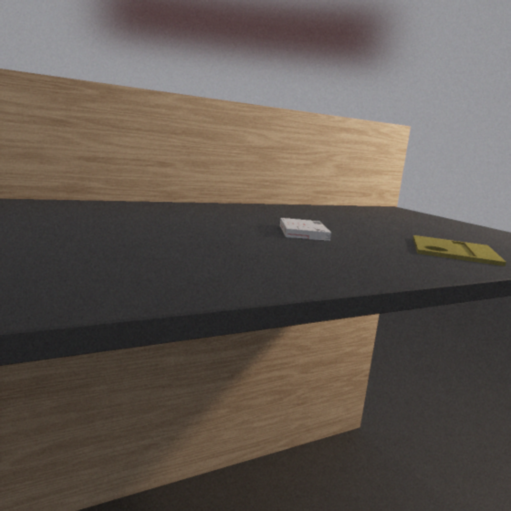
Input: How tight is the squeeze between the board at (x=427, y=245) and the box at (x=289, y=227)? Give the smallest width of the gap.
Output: Around 16 cm
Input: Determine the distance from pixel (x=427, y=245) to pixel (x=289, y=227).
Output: Around 26 cm
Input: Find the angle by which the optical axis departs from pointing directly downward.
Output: Around 76 degrees
